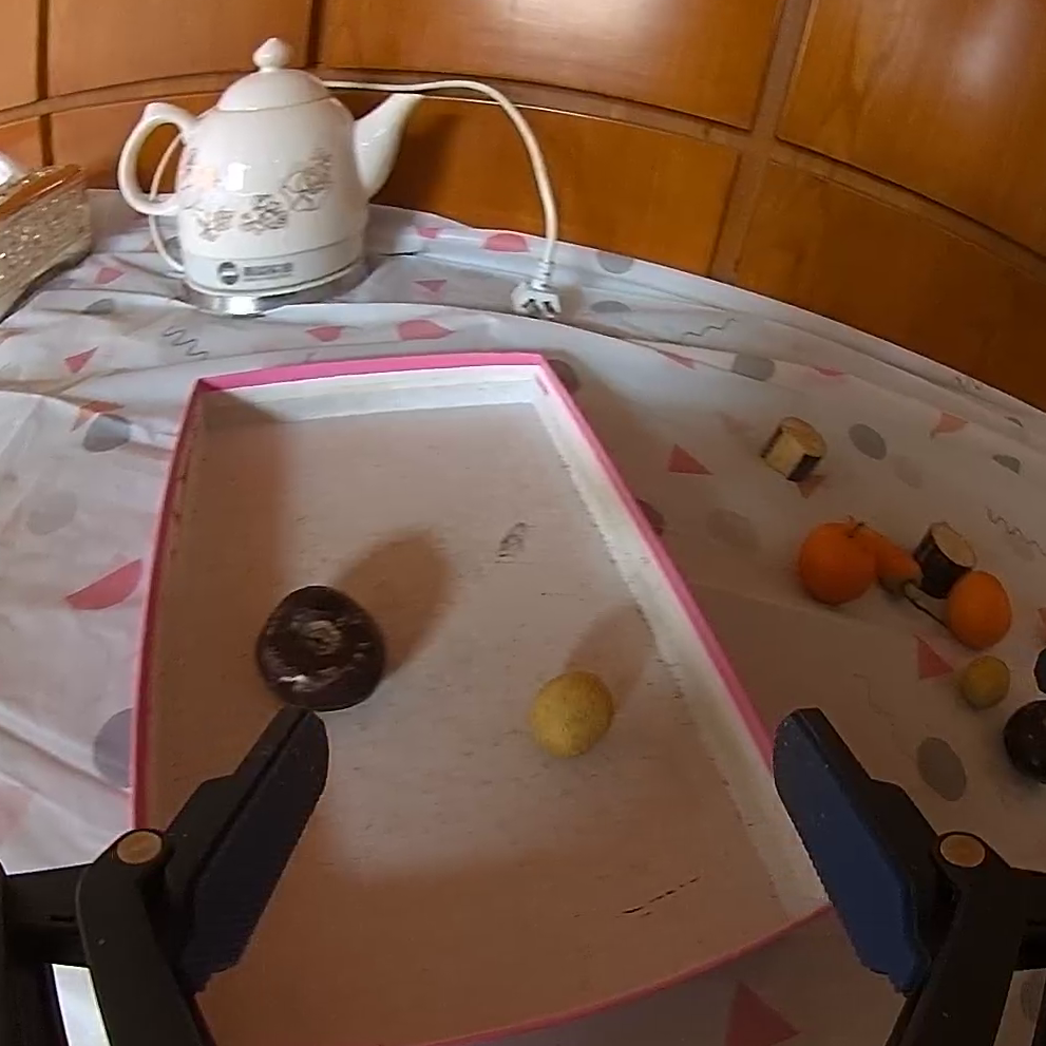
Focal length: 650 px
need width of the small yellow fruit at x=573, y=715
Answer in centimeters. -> 2.8 centimetres.
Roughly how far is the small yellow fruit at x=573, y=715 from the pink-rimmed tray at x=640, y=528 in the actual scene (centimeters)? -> 8.8 centimetres.
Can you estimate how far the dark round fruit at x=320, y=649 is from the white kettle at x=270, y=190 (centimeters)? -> 32.9 centimetres.
